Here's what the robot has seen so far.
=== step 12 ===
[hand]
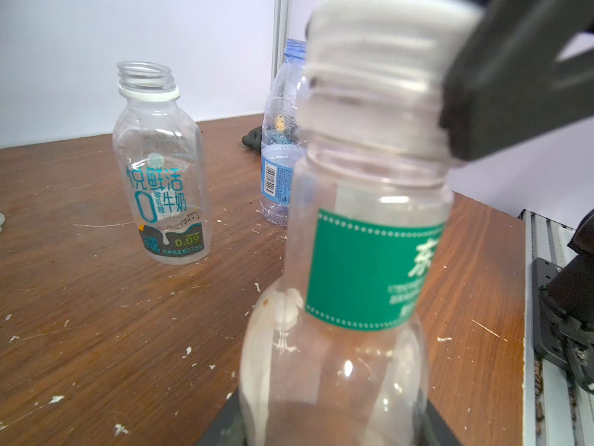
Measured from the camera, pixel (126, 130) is 21.6 cm away.
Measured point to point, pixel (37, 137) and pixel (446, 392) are 66.3 cm apart.
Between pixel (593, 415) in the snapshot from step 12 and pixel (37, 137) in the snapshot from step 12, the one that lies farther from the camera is pixel (37, 137) in the snapshot from step 12.
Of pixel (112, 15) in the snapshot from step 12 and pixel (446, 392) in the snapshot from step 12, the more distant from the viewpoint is pixel (112, 15) in the snapshot from step 12.
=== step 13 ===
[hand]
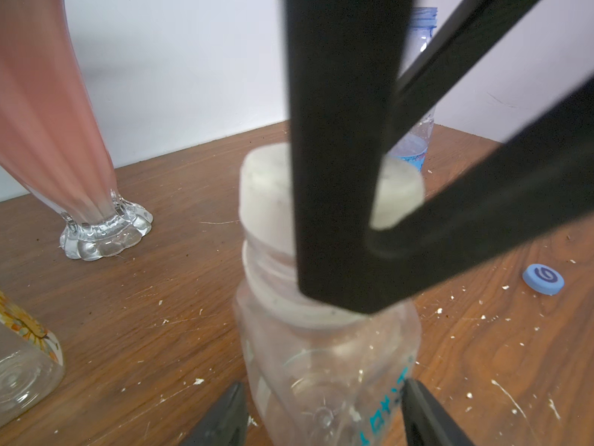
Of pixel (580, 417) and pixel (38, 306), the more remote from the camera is pixel (38, 306).
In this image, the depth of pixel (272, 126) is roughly 61.2 cm.
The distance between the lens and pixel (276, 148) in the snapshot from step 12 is 30.4 cm.
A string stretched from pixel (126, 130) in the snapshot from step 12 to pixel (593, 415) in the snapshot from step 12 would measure 46.4 cm.
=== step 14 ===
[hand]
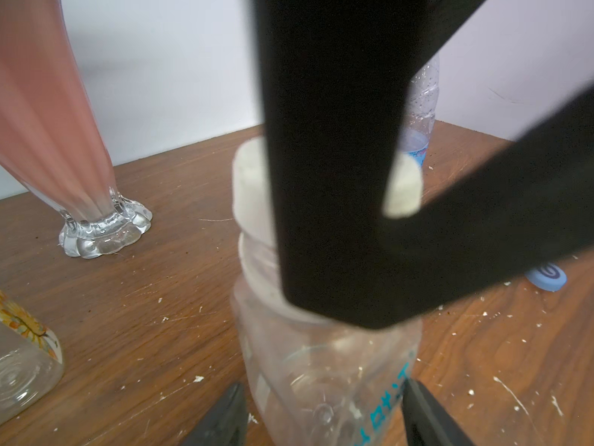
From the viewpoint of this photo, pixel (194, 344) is 20.8 cm away.
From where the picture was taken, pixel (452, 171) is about 41.0 cm away.
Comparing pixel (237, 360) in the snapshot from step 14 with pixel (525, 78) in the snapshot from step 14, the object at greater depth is pixel (525, 78) in the snapshot from step 14.
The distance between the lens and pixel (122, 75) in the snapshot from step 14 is 44.4 cm.
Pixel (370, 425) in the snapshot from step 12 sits 6.2 cm from the camera.
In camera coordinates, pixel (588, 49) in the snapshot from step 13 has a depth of 39.1 cm.
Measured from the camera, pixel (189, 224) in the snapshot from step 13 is 33.8 cm away.
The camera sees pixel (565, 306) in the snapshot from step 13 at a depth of 21.0 cm.
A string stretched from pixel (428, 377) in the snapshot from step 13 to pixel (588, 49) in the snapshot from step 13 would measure 57.1 cm.
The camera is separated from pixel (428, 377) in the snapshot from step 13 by 17.5 cm.
